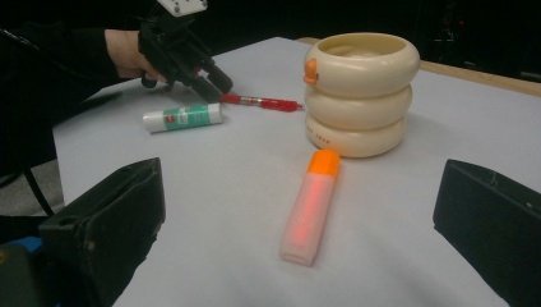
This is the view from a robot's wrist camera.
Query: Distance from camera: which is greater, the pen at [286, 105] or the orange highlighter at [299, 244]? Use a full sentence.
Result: Depth comparison of the pen at [286, 105] and the orange highlighter at [299, 244]: the farther is the pen.
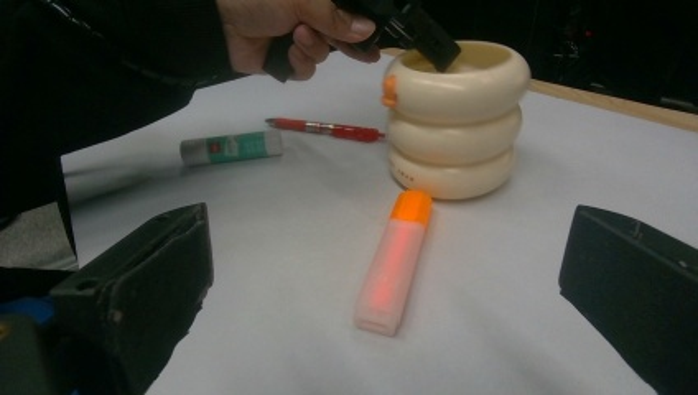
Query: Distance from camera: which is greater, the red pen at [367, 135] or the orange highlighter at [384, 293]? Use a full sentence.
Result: Depth comparison of the red pen at [367, 135] and the orange highlighter at [384, 293]: the farther is the red pen.
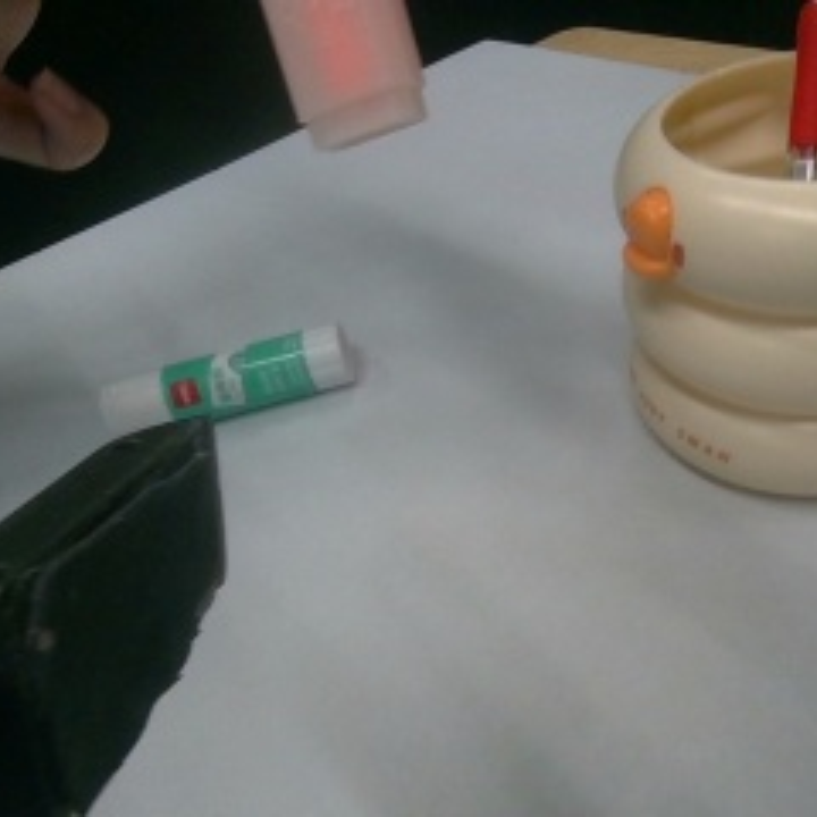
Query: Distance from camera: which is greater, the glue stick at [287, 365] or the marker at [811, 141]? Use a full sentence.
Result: Depth comparison of the glue stick at [287, 365] and the marker at [811, 141]: the farther is the glue stick.
